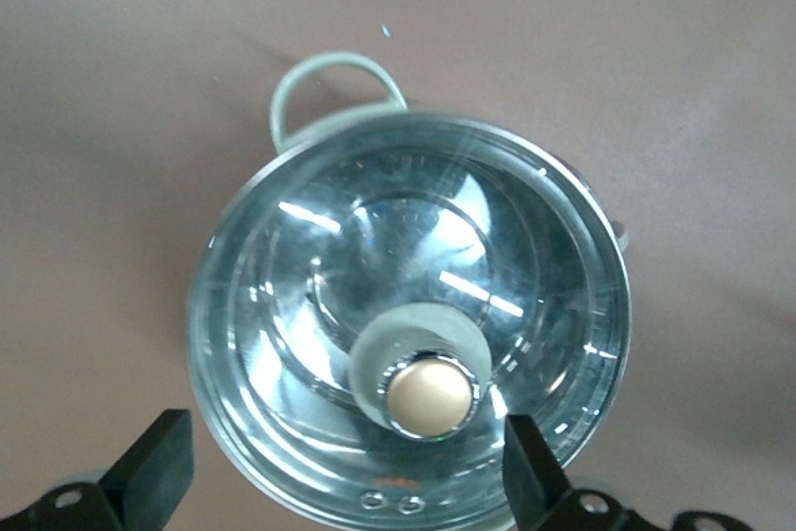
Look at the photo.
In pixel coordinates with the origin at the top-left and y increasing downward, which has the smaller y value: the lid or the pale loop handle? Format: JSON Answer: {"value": "the pale loop handle"}
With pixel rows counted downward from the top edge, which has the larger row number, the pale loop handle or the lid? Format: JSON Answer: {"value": "the lid"}
